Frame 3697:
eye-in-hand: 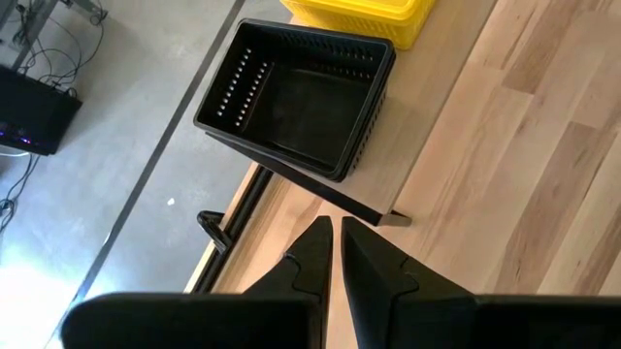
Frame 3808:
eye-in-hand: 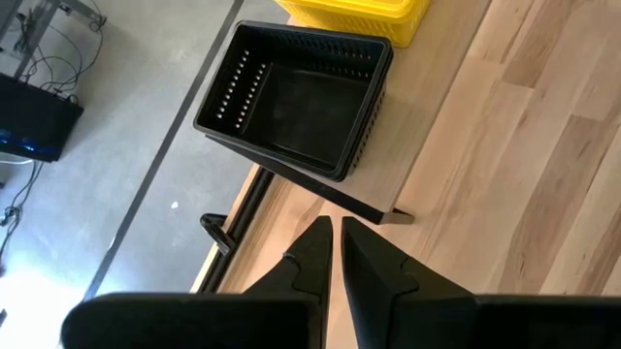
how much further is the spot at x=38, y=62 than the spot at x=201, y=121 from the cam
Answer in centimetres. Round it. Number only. 231
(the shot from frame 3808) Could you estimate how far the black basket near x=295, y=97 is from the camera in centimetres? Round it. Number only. 34
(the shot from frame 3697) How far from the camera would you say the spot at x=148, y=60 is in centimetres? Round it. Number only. 209
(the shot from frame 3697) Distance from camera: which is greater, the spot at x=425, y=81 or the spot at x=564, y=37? spot at x=564, y=37
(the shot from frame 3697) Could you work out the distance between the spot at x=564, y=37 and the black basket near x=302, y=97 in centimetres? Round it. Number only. 33
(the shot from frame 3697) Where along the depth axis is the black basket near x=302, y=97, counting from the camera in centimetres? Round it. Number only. 33
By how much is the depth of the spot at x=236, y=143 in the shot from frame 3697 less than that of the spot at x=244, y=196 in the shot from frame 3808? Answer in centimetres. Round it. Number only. 17
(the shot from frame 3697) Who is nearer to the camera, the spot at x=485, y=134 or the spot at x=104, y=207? spot at x=485, y=134
